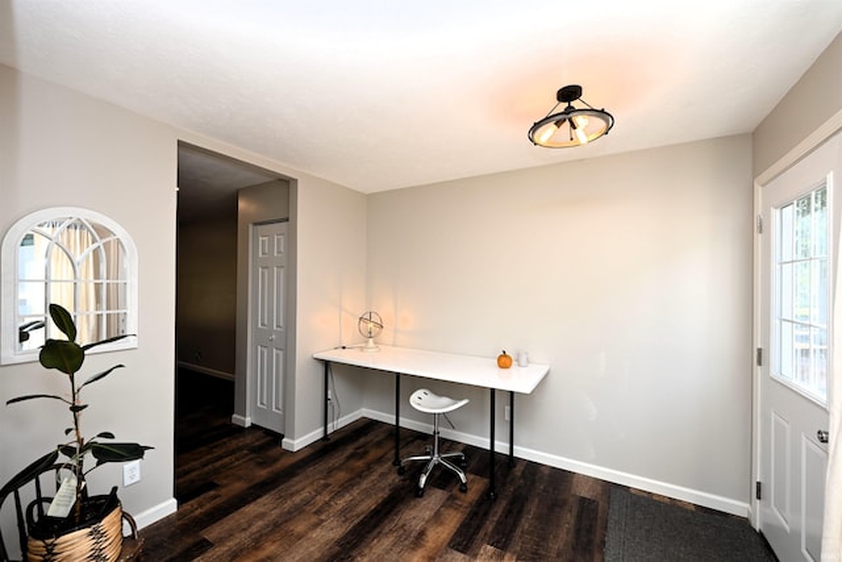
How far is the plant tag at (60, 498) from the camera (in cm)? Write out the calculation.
Opposite edges: (74, 474), (52, 516)
Physical span ≈ 19.3 cm
Span in pixels = √((74 − 52)² + (516 − 474)²) = 47 px
Focal length ≈ 350 px
Distance from the camera = focal length × physical span ÷ span in pixels = 350 × 19.3 ÷ 47 = 143.7 cm
